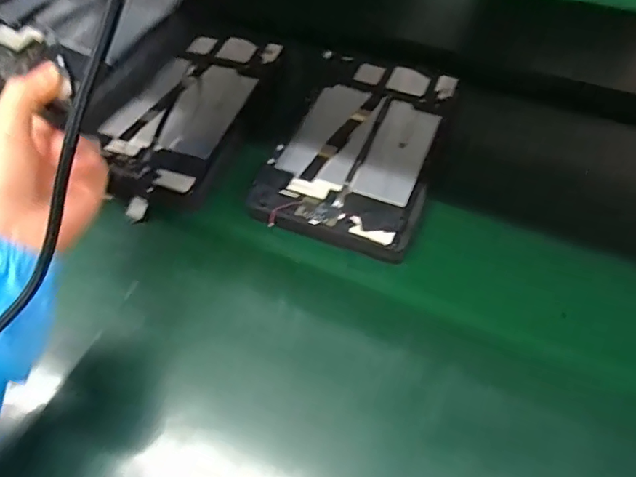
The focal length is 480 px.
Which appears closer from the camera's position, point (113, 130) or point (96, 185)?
point (96, 185)

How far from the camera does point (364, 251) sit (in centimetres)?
42.2

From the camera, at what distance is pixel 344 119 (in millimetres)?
498

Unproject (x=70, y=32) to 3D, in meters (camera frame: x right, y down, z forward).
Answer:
(-0.178, -0.149, 0.351)

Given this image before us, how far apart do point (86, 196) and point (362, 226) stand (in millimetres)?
219

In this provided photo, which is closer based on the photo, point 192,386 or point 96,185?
point 96,185

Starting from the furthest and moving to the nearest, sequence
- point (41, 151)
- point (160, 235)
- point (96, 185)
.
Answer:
point (160, 235) → point (96, 185) → point (41, 151)

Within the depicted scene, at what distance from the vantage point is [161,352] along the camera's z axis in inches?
16.26

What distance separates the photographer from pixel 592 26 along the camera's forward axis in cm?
89.7

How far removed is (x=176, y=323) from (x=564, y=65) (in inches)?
36.04

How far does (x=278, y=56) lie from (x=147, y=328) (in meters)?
0.34

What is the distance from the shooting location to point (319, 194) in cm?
44.3

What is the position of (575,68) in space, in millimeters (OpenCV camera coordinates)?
(513, -338, 946)

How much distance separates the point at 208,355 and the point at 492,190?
701 millimetres

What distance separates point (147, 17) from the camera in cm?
35.2

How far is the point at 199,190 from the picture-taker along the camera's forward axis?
0.46 m

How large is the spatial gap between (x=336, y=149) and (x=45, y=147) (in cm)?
26.0

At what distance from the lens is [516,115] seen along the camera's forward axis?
0.88 meters

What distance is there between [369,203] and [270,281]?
0.12 meters

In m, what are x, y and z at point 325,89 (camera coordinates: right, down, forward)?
(0.008, -0.162, 0.525)

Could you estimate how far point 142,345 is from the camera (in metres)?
0.41

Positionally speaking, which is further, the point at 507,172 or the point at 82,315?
the point at 507,172

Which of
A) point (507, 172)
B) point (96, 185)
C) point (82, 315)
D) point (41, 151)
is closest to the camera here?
point (41, 151)
